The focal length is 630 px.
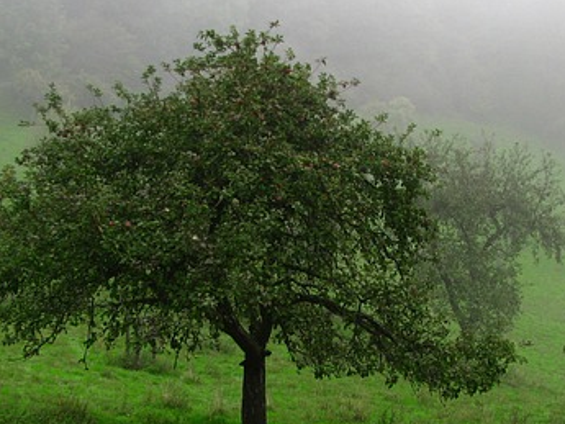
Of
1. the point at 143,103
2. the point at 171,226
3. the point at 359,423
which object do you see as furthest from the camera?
the point at 359,423

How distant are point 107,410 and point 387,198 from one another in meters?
11.0

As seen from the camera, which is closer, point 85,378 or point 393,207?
point 393,207

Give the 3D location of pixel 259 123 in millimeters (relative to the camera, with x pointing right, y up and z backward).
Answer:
(-491, 2010, -15016)

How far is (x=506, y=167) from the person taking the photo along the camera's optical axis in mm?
40993

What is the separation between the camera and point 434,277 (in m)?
38.1

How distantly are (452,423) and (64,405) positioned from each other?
13.6m

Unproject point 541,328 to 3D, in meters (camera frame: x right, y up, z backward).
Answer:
(26.32, -11.73, -61.55)

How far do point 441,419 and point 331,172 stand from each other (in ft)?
44.0

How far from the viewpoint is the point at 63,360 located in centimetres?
2719

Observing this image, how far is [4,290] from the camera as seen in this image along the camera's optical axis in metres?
15.6

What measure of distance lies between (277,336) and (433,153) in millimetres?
27255

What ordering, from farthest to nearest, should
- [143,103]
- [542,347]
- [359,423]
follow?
[542,347], [359,423], [143,103]

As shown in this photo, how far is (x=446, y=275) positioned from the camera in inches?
1475

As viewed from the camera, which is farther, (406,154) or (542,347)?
(542,347)

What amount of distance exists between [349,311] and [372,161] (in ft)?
12.5

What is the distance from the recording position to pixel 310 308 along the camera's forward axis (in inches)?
681

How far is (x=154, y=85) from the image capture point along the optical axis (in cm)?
1813

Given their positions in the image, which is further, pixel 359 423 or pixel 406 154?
pixel 359 423

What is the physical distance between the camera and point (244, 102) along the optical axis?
50.0 ft

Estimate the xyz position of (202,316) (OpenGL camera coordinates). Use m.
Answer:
(-1.74, -2.31, -13.95)

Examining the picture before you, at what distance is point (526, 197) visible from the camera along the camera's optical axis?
39.0 m

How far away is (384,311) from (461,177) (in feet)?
84.2
